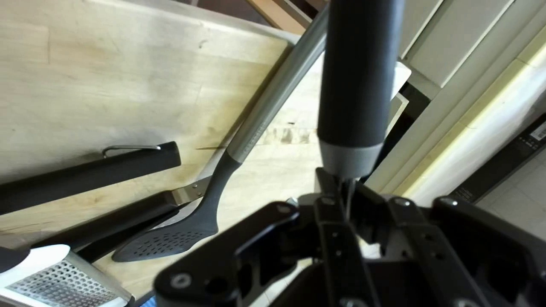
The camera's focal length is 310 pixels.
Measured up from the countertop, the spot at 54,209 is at zero centimetres.
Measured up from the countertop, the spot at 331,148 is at thirteen centimetres.
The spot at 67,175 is two centimetres above the countertop.
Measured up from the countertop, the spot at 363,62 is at twelve centimetres.
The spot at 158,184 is zero centimetres above the countertop.
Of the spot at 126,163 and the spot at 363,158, the spot at 363,158 is higher.
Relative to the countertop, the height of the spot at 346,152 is fourteen centimetres.
